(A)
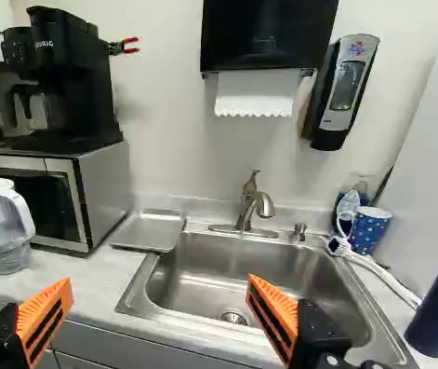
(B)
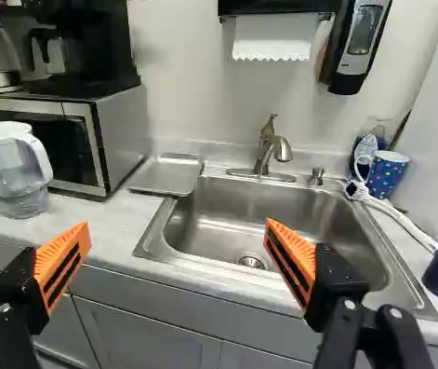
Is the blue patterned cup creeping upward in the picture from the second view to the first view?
no
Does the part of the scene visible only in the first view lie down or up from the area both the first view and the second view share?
up
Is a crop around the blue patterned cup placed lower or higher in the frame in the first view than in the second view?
lower
